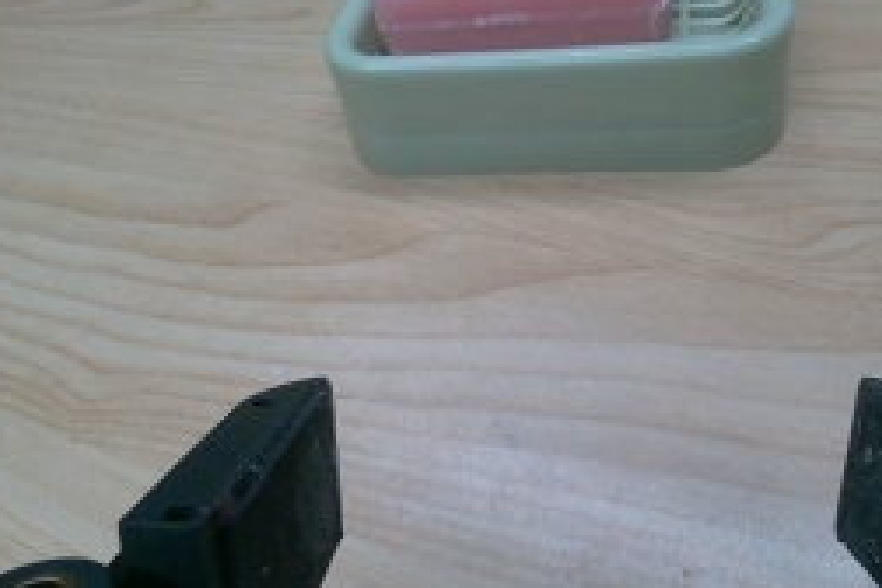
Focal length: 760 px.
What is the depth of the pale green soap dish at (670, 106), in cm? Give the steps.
True size ≈ 11.5 cm
Edges: (334, 77), (785, 77)
Size in pixels = 785 - 334 = 451 px
Depth = focal length * true size / size in pixels = 760 * 11.5 / 451 = 19.4 cm
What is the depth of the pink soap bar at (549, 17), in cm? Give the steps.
True size ≈ 7.5 cm
Edges: (376, 17), (670, 17)
Size in pixels = 670 - 376 = 294 px
Depth = focal length * true size / size in pixels = 760 * 7.5 / 294 = 19.4 cm
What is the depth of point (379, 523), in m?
0.156
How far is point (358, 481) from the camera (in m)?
0.162
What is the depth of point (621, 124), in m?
0.192
